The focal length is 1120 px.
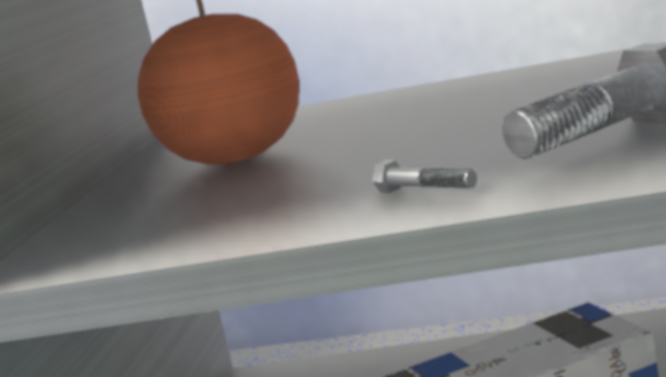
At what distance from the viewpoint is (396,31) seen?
2.658 meters

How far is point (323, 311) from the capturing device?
2905mm

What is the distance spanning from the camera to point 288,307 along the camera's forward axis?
292.2 centimetres

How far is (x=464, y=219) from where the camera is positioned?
1.029 feet

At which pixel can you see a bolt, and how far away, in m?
[606,101], 0.354 m

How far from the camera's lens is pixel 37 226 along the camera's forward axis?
1.332 ft
